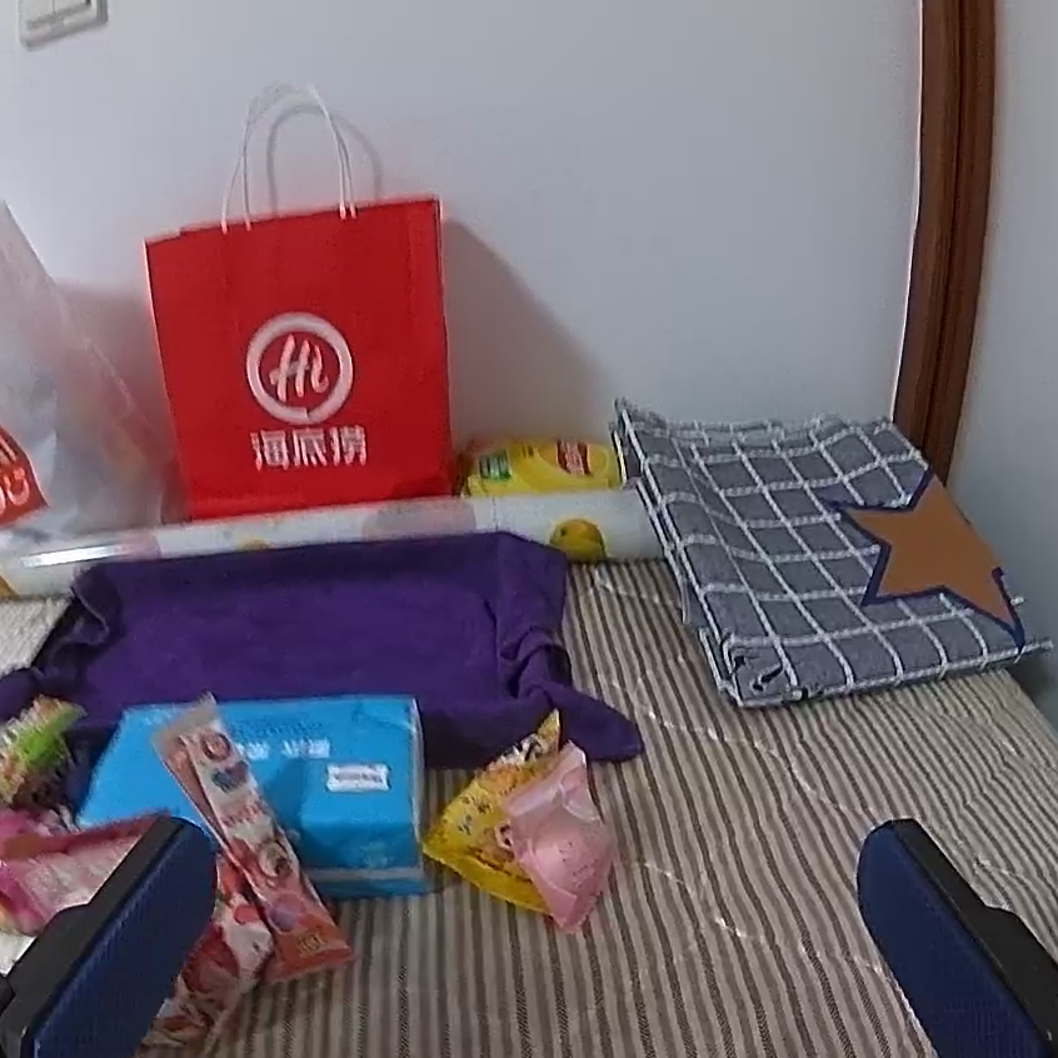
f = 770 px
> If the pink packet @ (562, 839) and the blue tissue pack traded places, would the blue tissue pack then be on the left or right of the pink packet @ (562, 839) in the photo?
right
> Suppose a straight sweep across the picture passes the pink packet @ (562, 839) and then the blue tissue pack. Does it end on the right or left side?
left
